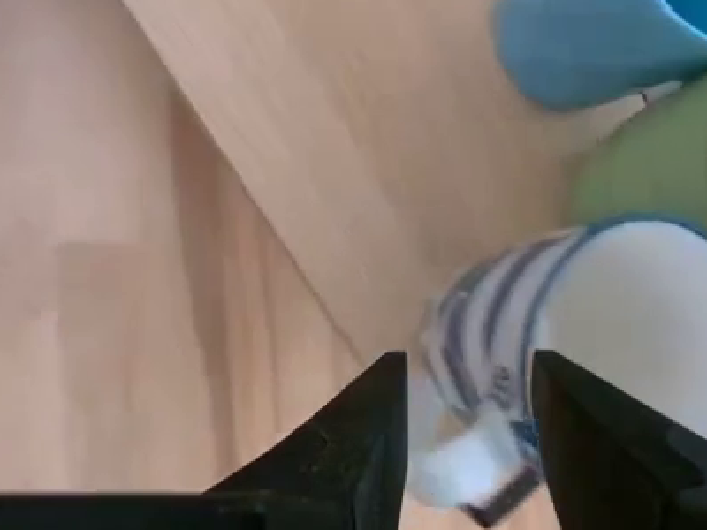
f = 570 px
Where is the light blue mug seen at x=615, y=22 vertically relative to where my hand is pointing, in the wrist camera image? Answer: Up 2.7 inches
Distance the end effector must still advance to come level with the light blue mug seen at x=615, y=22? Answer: About 5.2 inches
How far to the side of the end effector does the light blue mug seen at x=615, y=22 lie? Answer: Right 2.4 inches
